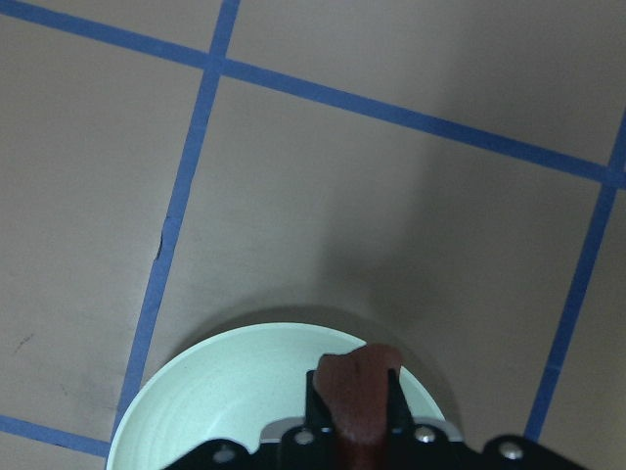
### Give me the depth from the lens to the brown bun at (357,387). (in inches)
5.5

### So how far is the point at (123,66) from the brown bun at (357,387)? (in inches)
8.8

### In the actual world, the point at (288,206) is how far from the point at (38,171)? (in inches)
5.8

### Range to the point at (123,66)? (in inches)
10.2

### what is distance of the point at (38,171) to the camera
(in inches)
10.4

